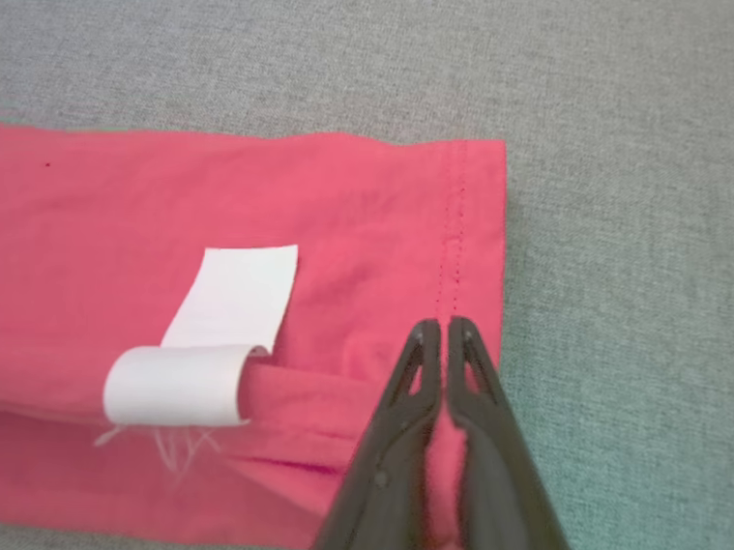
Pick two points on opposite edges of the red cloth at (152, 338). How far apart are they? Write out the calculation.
True size ≈ 12.4 cm
Endpoints: (142, 536), (164, 132)
Apparent size = √((164 − 142)² + (536 − 132)²) = 405 px
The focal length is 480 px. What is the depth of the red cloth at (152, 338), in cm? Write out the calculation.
Depth = focal length × true size / apparent size = 480 × 12.4 / 405 = 14.7 cm
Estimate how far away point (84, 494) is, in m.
0.121
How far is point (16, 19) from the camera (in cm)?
19.0
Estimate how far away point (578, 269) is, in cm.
15.3
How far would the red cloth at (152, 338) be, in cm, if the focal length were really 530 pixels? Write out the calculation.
Depth = focal length × true size / apparent size = 530 × 12.4 / 405 = 16.2 cm
